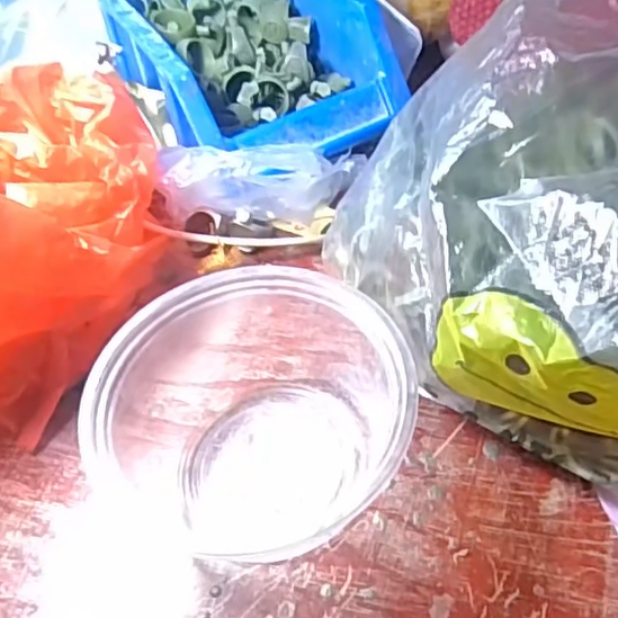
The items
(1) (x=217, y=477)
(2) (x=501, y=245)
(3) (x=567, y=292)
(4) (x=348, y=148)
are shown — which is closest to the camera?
(3) (x=567, y=292)

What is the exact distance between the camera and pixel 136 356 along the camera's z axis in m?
0.263

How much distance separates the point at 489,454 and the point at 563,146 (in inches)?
5.04

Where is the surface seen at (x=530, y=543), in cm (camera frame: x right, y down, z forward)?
(8.5, 8.9, 25.9)

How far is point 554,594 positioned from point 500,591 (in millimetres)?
19

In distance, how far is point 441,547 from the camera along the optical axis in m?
0.262

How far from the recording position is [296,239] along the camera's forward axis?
374mm

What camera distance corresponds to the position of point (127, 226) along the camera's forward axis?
12.18 inches

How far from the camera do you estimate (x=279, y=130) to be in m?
0.368

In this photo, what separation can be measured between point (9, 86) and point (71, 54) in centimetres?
13.0

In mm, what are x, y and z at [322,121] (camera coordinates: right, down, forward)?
(8, -103, 377)

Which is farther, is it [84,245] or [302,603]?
[84,245]

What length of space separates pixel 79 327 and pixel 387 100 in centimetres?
20.5

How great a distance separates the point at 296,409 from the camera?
299 mm

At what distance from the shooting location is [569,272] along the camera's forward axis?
212 mm

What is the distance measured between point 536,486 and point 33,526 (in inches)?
8.07

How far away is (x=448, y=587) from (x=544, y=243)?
0.130 m

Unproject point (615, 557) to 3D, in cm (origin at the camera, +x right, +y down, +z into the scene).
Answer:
(11.4, 9.3, 25.2)

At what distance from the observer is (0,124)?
30.0 centimetres

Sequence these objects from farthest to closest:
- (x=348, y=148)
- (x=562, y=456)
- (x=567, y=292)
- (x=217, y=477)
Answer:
(x=348, y=148), (x=217, y=477), (x=562, y=456), (x=567, y=292)

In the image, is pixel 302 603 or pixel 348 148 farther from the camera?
pixel 348 148

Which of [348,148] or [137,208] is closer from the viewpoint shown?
[137,208]

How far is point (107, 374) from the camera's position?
0.255 meters
